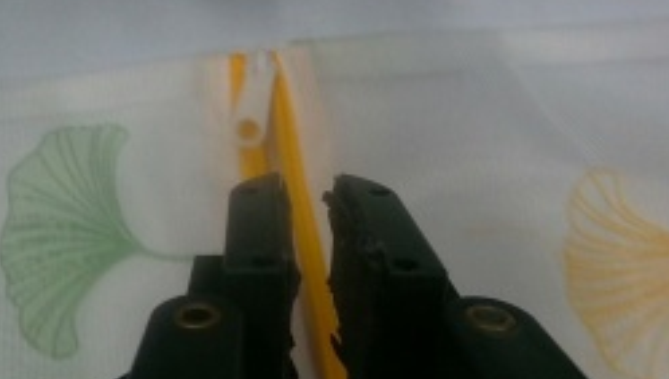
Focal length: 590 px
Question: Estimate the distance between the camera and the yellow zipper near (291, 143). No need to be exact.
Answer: 15 cm.

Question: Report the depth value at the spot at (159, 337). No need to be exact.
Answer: 6 cm.

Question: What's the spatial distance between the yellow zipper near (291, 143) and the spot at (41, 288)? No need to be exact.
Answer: 7 cm.

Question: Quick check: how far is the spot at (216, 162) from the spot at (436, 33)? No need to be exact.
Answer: 8 cm.

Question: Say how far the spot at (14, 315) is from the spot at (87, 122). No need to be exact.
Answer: 5 cm.

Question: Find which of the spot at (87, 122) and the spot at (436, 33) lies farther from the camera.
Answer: The spot at (436, 33).

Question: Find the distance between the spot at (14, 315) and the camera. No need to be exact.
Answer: 12 cm.

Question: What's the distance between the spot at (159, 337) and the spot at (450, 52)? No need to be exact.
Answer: 13 cm.

